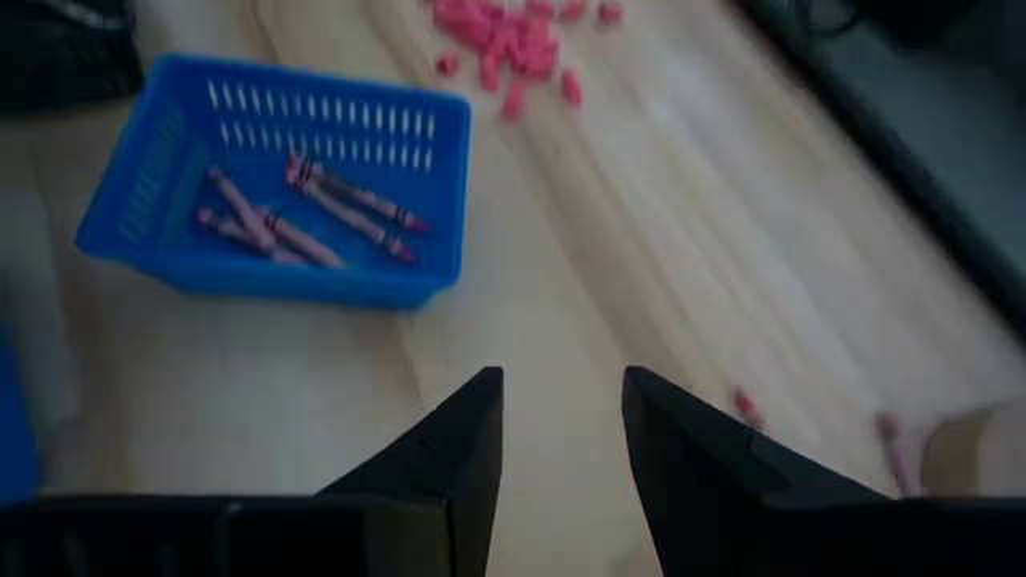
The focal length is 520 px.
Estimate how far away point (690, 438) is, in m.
0.073
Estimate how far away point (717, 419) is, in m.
0.077
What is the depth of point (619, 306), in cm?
30.7
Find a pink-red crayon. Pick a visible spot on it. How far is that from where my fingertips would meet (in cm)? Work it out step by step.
Where the fingertips would meet: at (568, 380), depth ≈ 10.9 cm
Pink-red crayon: at (305, 169), depth ≈ 29.3 cm
Ahead = object depth - fingertip depth = 29.3 - 10.9 = 18.4 cm
Right of the fingertips ≈ -13.0 cm
Down from the fingertips ≈ -8.7 cm
Straight-line distance = sqrt(ahead^2 + right^2 + down^2) = sqrt(18.4^2 + (-13.0)^2 + (-8.7)^2) = 24.2 cm
